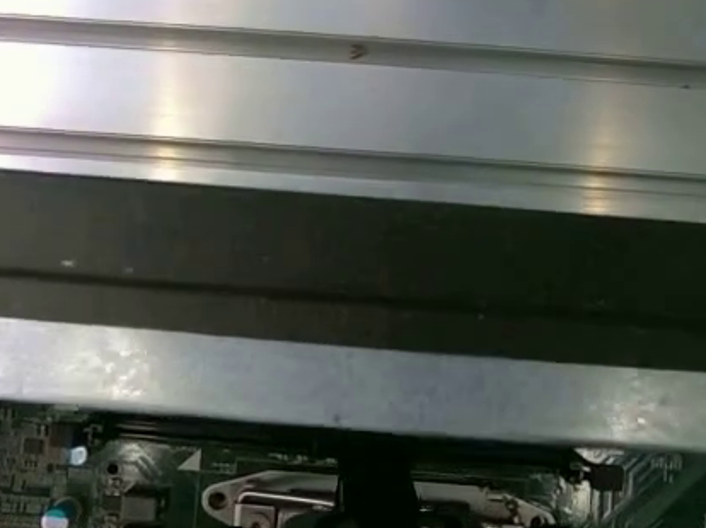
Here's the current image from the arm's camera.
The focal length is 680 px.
The distance between the lens and point x=549, y=84 is 0.23m.
By my estimate, point x=55, y=75 is 0.23m from the camera.
The camera sees point x=300, y=22 at a depth of 0.23m.
The distance between the lens and point x=462, y=21 is 0.23m.
Relative to the camera, point x=643, y=172 sits at a depth of 0.23m.
